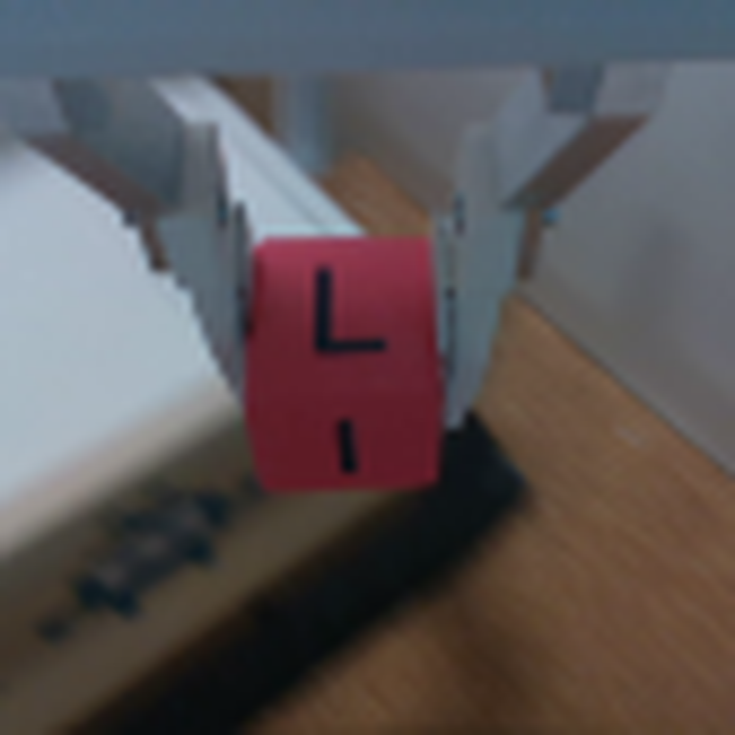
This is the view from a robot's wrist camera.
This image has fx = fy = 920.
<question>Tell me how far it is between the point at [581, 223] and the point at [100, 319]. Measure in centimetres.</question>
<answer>23.6cm</answer>
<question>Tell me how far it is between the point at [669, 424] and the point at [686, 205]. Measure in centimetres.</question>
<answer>14.4cm</answer>
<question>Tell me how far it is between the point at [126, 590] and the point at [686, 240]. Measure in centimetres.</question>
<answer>25.2cm</answer>
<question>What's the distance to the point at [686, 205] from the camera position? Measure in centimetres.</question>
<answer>36.4cm</answer>
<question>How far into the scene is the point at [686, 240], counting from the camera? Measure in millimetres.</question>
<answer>374mm</answer>
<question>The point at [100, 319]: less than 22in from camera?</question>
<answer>yep</answer>
